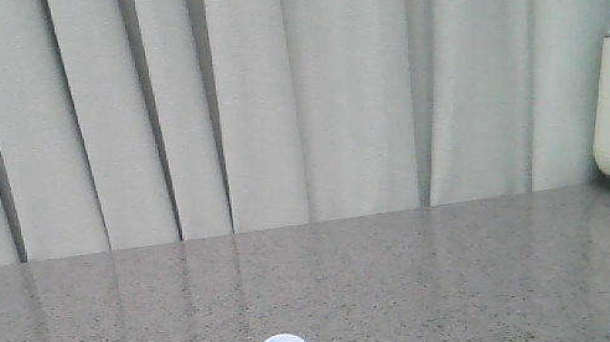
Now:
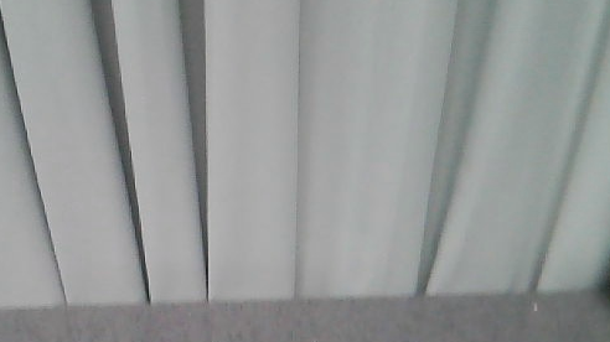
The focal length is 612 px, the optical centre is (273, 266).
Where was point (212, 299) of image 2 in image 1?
[238, 231]
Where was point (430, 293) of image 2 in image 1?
[434, 204]
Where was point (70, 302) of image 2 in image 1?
[114, 247]
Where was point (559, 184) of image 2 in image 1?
[528, 87]
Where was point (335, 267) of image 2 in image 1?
[343, 191]
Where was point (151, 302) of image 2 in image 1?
[185, 241]
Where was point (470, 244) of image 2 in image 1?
[460, 150]
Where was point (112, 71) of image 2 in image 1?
[132, 27]
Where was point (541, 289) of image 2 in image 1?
[536, 189]
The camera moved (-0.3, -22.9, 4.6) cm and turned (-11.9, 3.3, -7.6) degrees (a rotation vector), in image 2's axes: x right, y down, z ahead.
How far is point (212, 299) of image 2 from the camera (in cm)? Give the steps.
Same point in image 1: (238, 231)
Lens distortion: small
Corrected for the turn = (238, 231) rotated by (11.9, -3.3, 7.6) degrees = (214, 93)
Parallax in y = 93 − 299 = -206 px
Pixels from centre = 93 − 266 = -173 px
Depth = (focal length × move down − pixels from centre × move ahead) / parallax = (612 × (-22.9) − (-173) × 4.6) / (-206) = (-14014.8 − (-795.8)) / (-206) = -13219 / (-206) = 64.2 cm
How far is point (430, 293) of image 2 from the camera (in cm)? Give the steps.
Same point in image 1: (434, 204)
Lens distortion: small
Corrected for the turn = (434, 204) rotated by (11.9, -3.3, 7.6) degrees = (418, 94)
Parallax in y = 94 − 293 = -199 px
Pixels from centre = 94 − 266 = -172 px
Depth = (focal length × move down − pixels from centre × move ahead) / parallax = (612 × (-22.9) − (-172) × 4.6) / (-199) = (-14014.8 − (-791.2)) / (-199) = -13223.6 / (-199) = 66.5 cm
